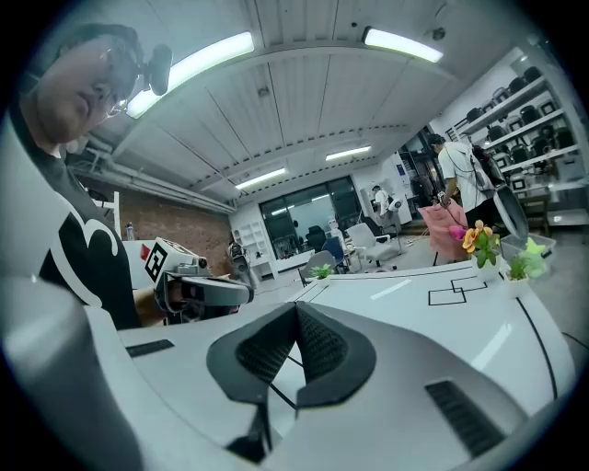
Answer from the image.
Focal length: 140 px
For this image, determine the depth of point (322, 213). Use metres. Tell me briefly. Answer: 4.59 m or so.
For this image, determine the depth of point (340, 306). Use metres. Tell me briefly. Answer: 0.42 m or so.
For this image, determine the depth of point (304, 209). Use metres. Tell me briefly. Answer: 4.60 m or so.
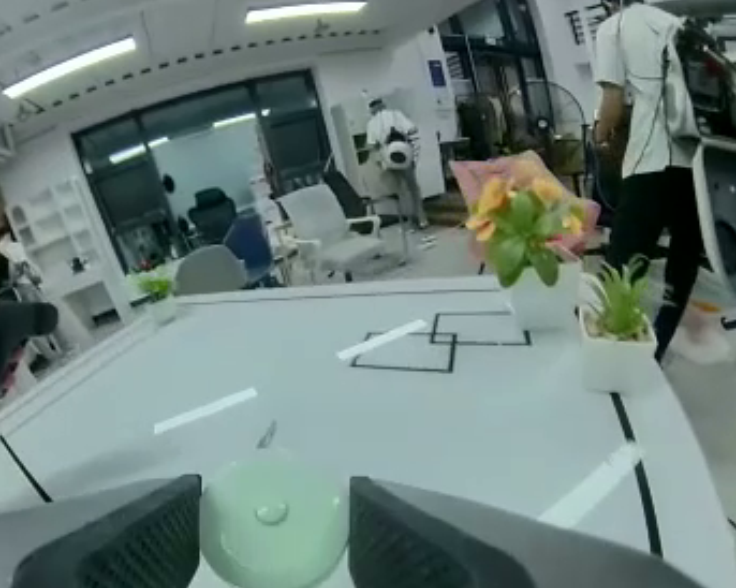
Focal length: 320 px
For this image, determine the depth of point (327, 80). Use metres. Tell me briefly. Answer: 4.35 m or so.
For this image, determine the depth of point (101, 245). Use metres. Tell me briefly. Answer: 3.23 m or so.
For this image, determine the depth of point (43, 204). Use metres. Tell me briefly. Answer: 2.65 m or so.
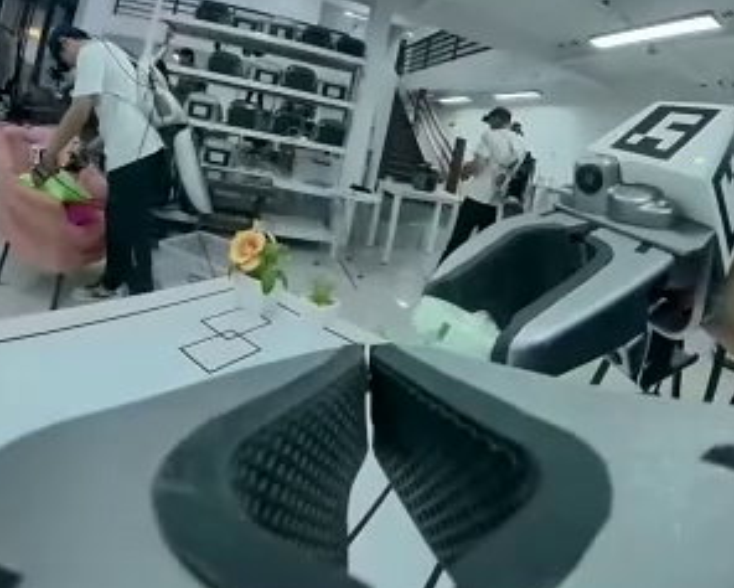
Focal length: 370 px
For this image, determine the depth of point (576, 105). Use metres. Tell me briefly. Answer: 4.40 m or so.
For this image, determine the depth of point (16, 179). Use metres. Tell me briefly. Answer: 1.38 m or so.
For this image, determine the depth of point (638, 145). Use metres. Tell me briefly. Answer: 0.18 m or so.
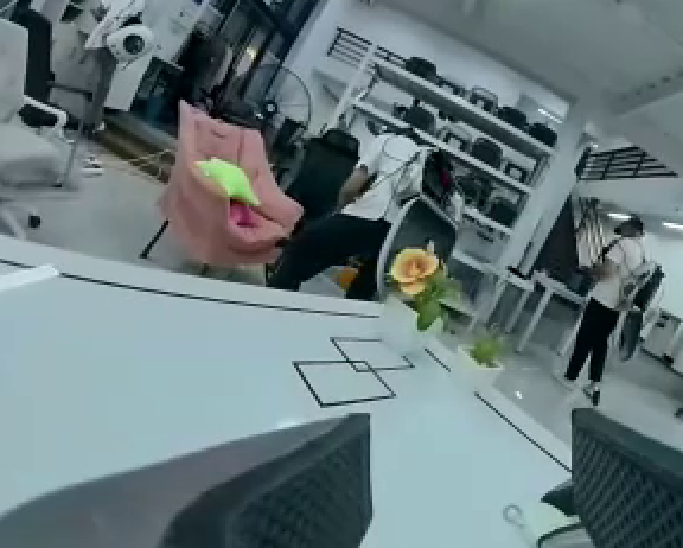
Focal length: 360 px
For this image, determine the depth of point (549, 494). Use metres. Tell me briefly. Answer: 0.26 m or so.
For this image, determine the depth of point (660, 231). Use metres. Tell me briefly. Answer: 4.08 m or so.
For this image, determine the depth of point (499, 285). Use metres. Tell me briefly. Answer: 3.27 m or so.
